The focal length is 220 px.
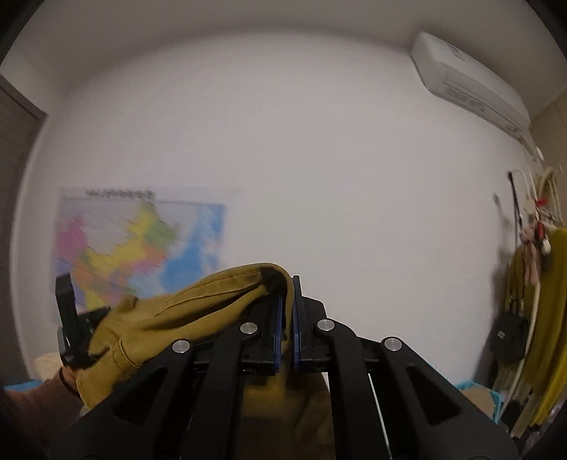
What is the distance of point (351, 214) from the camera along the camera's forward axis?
63.2cm

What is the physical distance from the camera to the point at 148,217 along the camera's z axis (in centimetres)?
62.8

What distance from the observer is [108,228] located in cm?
62.1

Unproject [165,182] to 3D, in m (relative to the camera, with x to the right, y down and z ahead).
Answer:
(-0.399, -0.167, 0.652)

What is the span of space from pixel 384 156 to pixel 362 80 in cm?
39.6

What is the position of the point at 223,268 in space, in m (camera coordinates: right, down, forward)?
(-0.172, 0.105, 0.602)

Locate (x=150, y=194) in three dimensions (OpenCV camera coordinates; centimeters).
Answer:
(-45.5, -12.5, 64.3)

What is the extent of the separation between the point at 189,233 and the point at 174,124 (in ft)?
1.468

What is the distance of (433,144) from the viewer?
0.678 meters

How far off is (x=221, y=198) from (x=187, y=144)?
0.260 metres

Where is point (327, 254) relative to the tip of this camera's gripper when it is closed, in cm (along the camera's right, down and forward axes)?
(12.2, 3.0, 48.1)

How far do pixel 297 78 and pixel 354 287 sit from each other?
31.67 inches

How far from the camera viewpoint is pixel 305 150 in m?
0.670

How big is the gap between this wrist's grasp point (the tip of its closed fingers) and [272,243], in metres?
0.489

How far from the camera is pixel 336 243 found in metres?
0.616

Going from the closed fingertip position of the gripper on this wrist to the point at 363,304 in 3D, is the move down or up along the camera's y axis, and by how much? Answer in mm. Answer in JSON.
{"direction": "down", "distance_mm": 175}

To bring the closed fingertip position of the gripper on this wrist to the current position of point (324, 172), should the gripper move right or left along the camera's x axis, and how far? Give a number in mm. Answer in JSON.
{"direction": "right", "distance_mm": 124}

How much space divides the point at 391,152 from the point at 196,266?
0.741 m

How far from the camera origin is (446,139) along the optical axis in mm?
685

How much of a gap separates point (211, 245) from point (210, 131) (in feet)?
1.332

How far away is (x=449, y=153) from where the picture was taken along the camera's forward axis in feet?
2.207

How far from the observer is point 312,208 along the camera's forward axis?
63.5 cm
